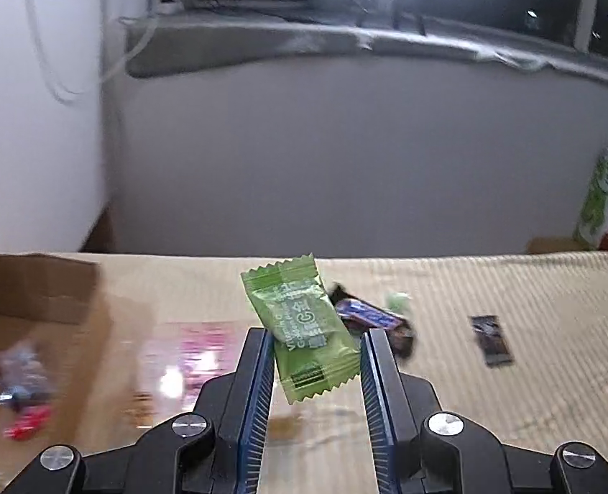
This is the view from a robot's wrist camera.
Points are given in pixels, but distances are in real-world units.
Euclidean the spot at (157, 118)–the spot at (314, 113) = 0.287 metres
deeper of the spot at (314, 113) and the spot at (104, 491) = the spot at (314, 113)
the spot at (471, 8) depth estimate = 1.358 metres
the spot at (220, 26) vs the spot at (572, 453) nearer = the spot at (572, 453)
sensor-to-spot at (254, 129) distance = 0.785 metres
